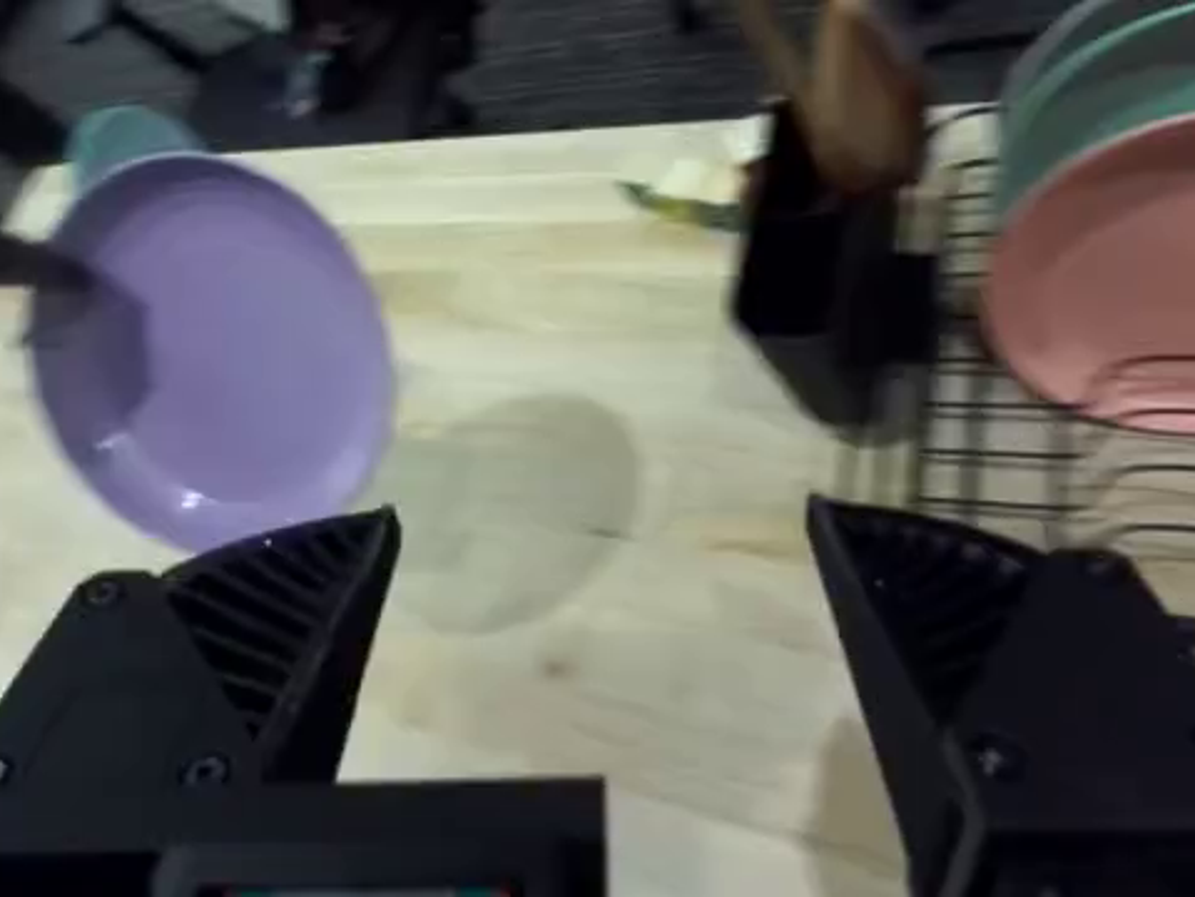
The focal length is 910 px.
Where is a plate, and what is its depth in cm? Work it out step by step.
Position in the image: (235, 374)
Edge pixels: (104, 499), (291, 190)
Size in pixels = sqrt((291 - 104)^2 + (499 - 190)^2) = 361 px
Physical size: about 16.6 cm
Depth = focal length * physical size / size in pixels = 910 * 16.6 / 361 = 41.8 cm
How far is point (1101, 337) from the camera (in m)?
0.43
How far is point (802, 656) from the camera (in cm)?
46.9
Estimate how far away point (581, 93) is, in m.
2.07
